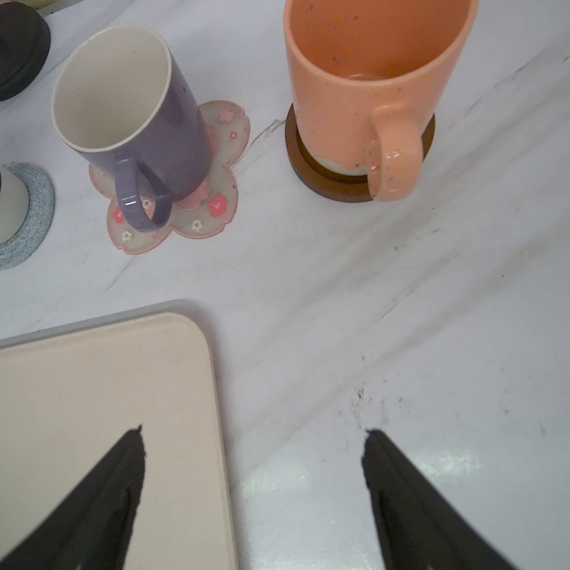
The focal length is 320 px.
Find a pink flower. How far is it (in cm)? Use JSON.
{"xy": [218, 204], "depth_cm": 26.5}
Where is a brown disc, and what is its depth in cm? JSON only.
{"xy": [338, 186], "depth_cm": 23.6}
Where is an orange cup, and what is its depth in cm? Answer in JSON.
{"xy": [373, 54], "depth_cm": 22.2}
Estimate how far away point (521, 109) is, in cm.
22.8
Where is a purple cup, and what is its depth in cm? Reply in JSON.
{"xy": [100, 90], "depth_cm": 23.1}
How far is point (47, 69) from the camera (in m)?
0.349
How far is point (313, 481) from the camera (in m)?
0.207
